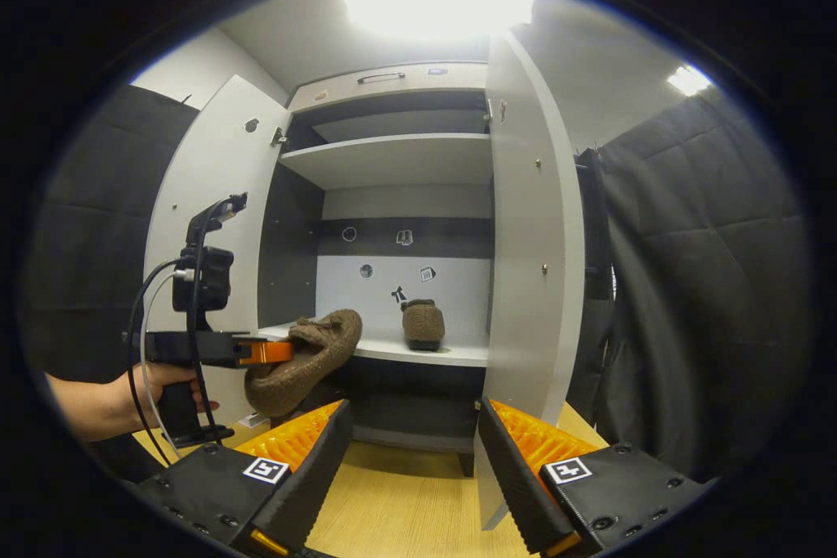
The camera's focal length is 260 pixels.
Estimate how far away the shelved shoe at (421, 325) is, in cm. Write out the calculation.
True size ≈ 7.5 cm
Edge pixels: (402, 328), (444, 322)
Apparent size = sqrt((444 - 402)^2 + (328 - 322)^2) = 42 px
Depth = focal length * true size / apparent size = 260 * 7.5 / 42 = 46.4 cm
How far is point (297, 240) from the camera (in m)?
0.609
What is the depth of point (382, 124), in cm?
54.0
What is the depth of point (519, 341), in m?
0.231
